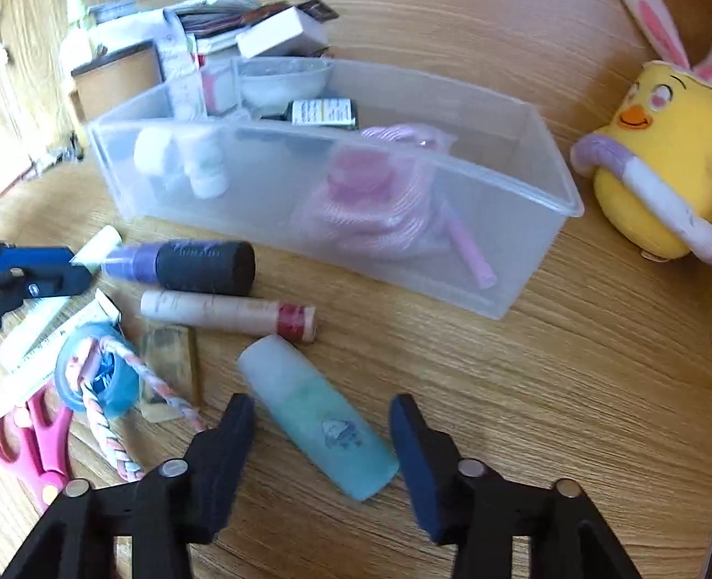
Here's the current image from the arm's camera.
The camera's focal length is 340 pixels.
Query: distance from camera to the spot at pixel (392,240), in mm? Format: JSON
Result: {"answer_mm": 148}
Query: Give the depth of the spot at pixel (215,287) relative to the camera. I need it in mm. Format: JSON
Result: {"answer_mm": 140}
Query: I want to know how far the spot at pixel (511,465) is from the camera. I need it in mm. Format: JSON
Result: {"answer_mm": 112}
